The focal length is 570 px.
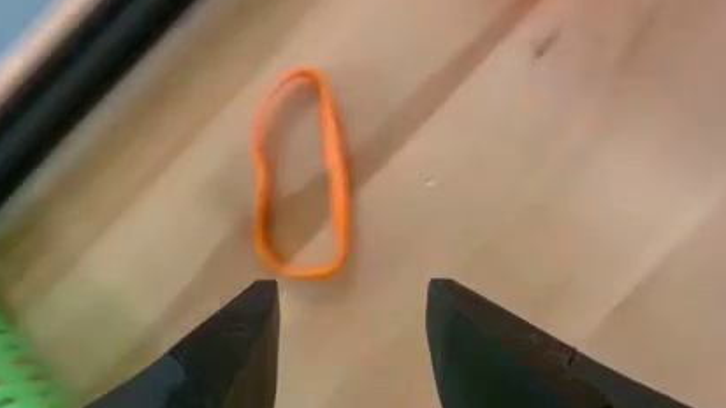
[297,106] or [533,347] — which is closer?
[533,347]

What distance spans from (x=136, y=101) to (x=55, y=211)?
0.170 ft

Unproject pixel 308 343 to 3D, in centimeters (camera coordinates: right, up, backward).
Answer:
(-1.9, -4.8, -19.5)

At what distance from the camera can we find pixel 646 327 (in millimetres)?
192

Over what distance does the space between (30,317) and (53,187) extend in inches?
1.94

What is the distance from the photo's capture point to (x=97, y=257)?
201 mm

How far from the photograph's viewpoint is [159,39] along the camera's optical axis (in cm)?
20.9

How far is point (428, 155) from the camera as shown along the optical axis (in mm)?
201

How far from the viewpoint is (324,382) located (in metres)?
0.193

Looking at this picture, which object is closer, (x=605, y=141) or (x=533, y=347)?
(x=533, y=347)

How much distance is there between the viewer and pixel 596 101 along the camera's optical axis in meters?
0.201

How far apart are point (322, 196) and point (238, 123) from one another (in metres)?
0.041

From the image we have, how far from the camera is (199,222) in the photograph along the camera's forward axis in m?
0.201

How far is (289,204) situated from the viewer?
0.660ft

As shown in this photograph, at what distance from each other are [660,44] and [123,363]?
217 millimetres

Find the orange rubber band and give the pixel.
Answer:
[303,174]

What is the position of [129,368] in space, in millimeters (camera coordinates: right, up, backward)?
(-84, -59, -196)
